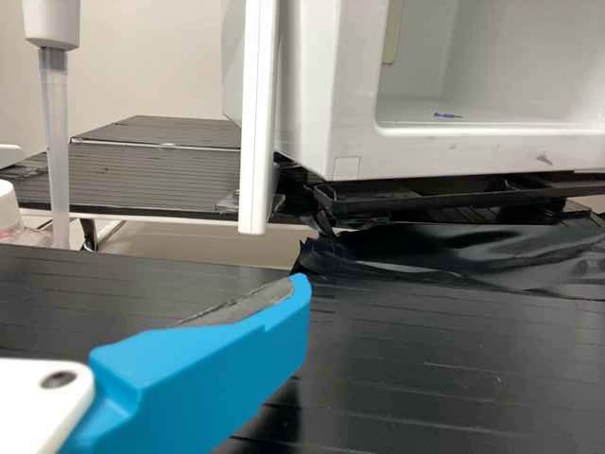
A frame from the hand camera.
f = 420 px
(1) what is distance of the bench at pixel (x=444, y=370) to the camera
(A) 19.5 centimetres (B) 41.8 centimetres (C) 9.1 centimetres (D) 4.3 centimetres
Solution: (A) 19.5 centimetres
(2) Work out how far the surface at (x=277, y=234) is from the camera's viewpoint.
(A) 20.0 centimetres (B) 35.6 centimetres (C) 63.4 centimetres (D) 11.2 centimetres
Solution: (B) 35.6 centimetres
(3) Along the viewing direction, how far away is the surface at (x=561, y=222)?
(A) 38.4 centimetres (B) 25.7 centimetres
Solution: (A) 38.4 centimetres
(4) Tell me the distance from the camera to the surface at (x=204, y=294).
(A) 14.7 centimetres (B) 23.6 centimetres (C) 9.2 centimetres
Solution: (B) 23.6 centimetres
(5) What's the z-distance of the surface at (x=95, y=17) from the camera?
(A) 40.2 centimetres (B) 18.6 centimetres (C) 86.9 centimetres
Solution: (C) 86.9 centimetres
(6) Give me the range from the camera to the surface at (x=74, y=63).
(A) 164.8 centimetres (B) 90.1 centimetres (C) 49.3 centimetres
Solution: (B) 90.1 centimetres
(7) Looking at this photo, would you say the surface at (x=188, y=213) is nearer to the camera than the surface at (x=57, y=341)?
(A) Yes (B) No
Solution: (B) No
